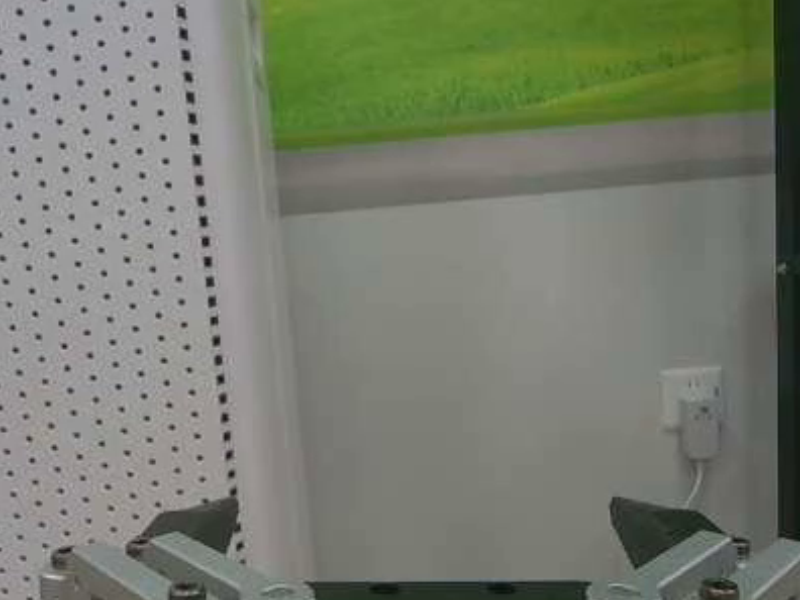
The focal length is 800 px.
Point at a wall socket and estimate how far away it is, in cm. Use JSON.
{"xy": [693, 380], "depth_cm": 110.1}
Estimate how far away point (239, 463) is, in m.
0.578
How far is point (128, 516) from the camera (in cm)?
57.2
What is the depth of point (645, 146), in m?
1.058
